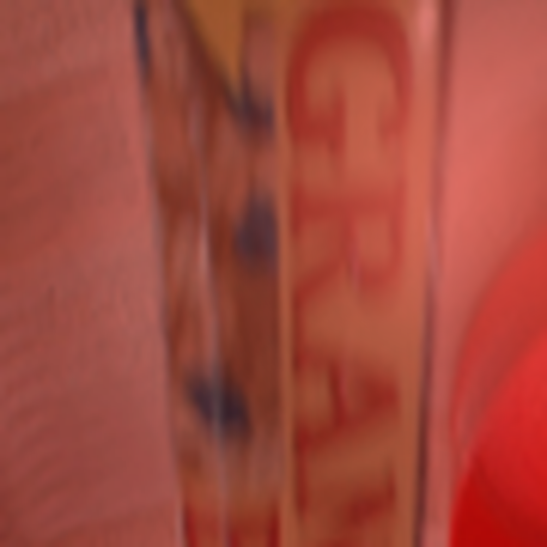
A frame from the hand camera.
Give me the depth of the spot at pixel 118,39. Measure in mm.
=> 194mm
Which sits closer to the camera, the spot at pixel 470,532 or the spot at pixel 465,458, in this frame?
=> The spot at pixel 465,458
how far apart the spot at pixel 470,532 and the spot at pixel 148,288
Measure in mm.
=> 118mm
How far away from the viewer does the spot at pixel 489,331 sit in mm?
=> 216mm
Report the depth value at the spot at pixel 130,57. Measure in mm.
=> 195mm
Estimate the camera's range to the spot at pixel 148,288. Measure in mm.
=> 221mm
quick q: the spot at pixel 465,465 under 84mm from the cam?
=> No
